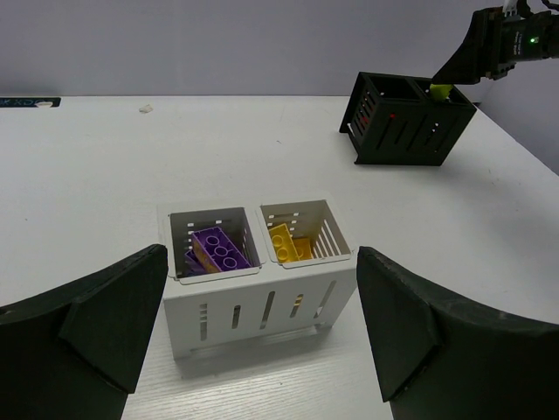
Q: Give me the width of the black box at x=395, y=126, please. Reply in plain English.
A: I'd say 0.219 m.
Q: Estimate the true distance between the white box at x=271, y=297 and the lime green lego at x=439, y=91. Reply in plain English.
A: I'd say 0.486 m.
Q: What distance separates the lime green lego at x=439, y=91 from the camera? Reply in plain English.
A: Maybe 0.584 m.
